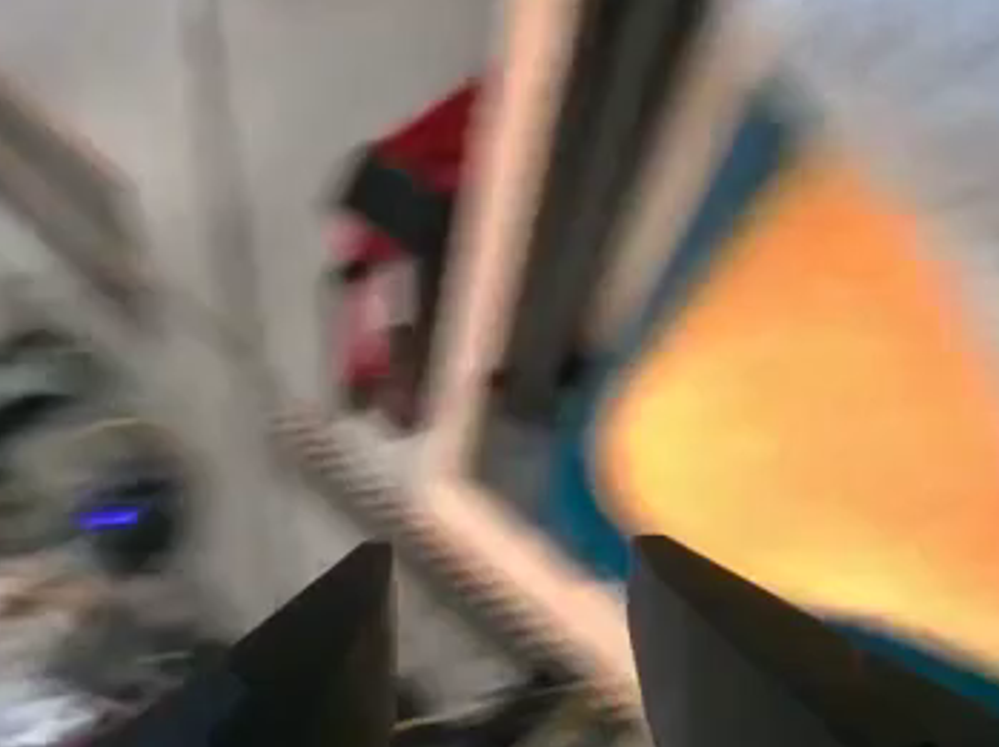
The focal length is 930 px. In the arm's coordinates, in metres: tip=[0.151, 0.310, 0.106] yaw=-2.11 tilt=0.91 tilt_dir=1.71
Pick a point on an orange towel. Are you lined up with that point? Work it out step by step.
Orange towel: at (842, 439)
Where the gripper would land, going straight down: (768, 335)
Error right in the picture ≈ 0.016 m
Error up in the picture ≈ -0.010 m
Picture right, in the arm's axes = (cos(yaw), sin(yaw)) = (cos(-2.11), sin(-2.11)) = (-0.513, -0.858)
Picture up, in the arm's axes = (-sin(yaw), cos(yaw)) = (0.858, -0.513)
Move = error right × picture right + error up × picture up = 0.016 × (-0.513, -0.858) + (-0.010) × (0.858, -0.513) = (-0.017, -0.009) m
Target = tip + move = (0.151, 0.310) + (-0.017, -0.009) = (0.134, 0.301) m
Distance to move = √((-0.017)² + (-0.009)²) = 0.019 m
Lined up (within 0.02 m)? 0.019 < 0.02, so yes
